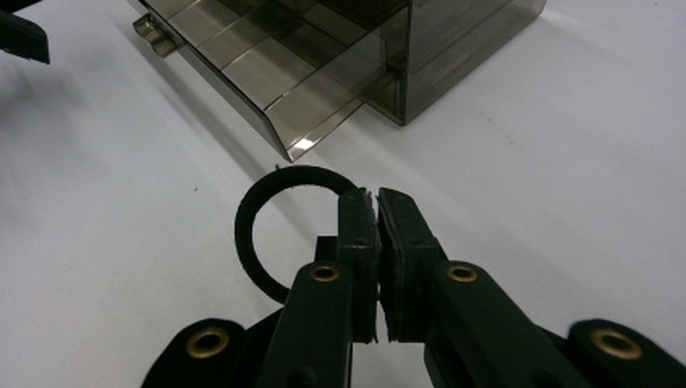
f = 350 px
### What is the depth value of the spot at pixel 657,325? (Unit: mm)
133 millimeters

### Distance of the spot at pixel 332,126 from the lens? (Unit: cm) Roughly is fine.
16 centimeters

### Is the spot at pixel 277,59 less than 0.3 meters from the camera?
yes

